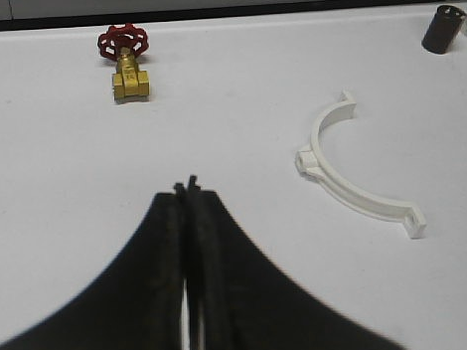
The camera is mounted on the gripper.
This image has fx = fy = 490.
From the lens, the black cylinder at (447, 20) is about 0.524 m away.
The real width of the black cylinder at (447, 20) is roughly 0.028 m.
